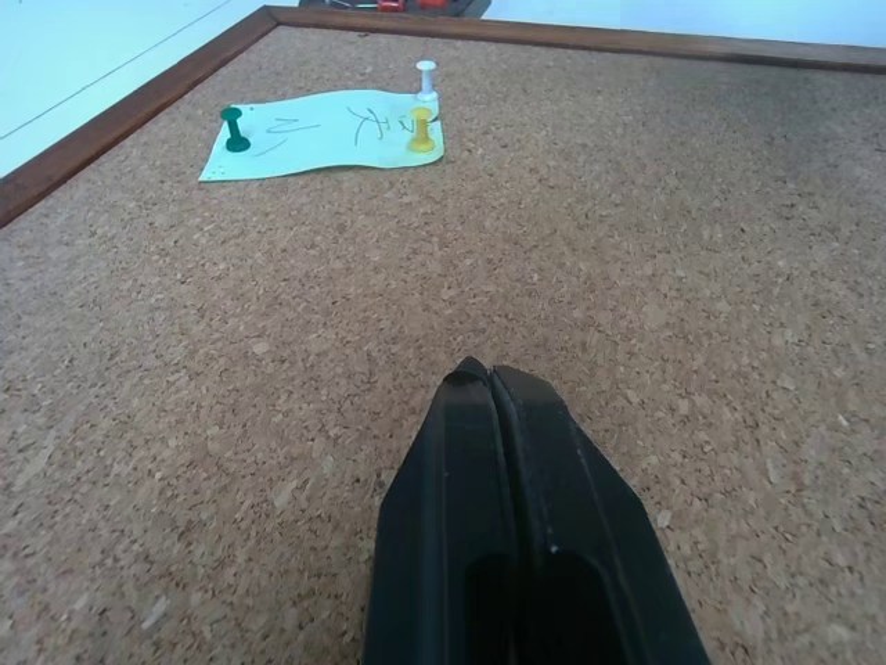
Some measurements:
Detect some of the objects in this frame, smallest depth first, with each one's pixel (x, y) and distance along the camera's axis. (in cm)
- cork board: [213, 396], 11.3 cm
- yellow push pin: [421, 142], 17.3 cm
- green push pin: [236, 143], 17.8 cm
- light green paper note: [363, 128], 18.1 cm
- white push pin: [427, 94], 19.2 cm

